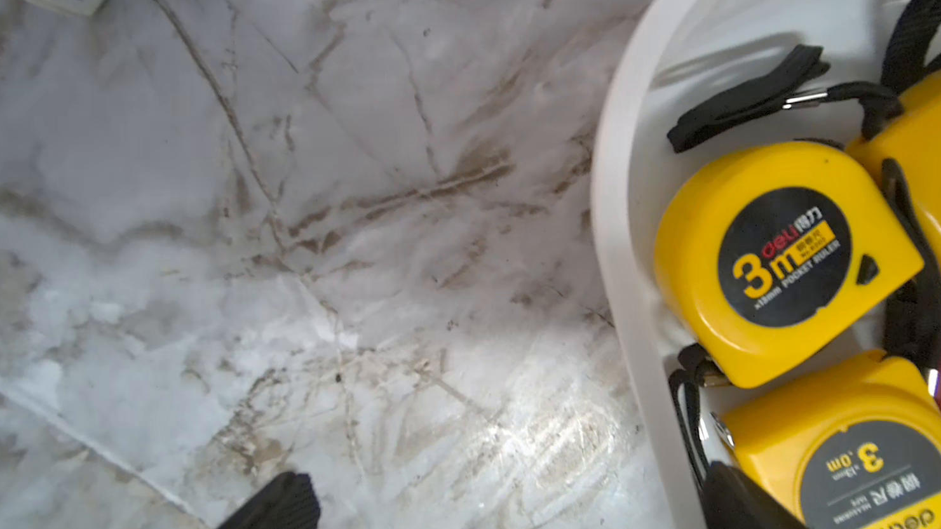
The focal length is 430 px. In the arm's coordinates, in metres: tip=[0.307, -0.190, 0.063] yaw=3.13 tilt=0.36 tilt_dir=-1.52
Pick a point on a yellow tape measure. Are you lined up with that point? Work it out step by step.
Yellow tape measure: pixel (848, 446)
Where the gripper would land: (512, 387)
Offset right in the picture ≈ 0.091 m
Offset up in the picture ≈ -0.002 m
Picture right, in the arm's axes = (cos(yaw), sin(yaw)) = (cos(3.13), sin(3.13)) = (-1.000, 0.012)
Picture up, in the arm's axes = (-sin(yaw), cos(yaw)) = (-0.012, -1.000)
Move = offset right × picture right + offset up × picture up = 0.091 × (-1.000, 0.012) + (-0.002) × (-0.012, -1.000) = (-0.091, 0.003) m
New position = tip + move = (0.307, -0.190) + (-0.091, 0.003) = (0.216, -0.187) m
Distance to move = √((-0.091)² + 0.003²) = 0.091 m
Lined up (within 0.02 m)? 0.091 ≥ 0.02, so no
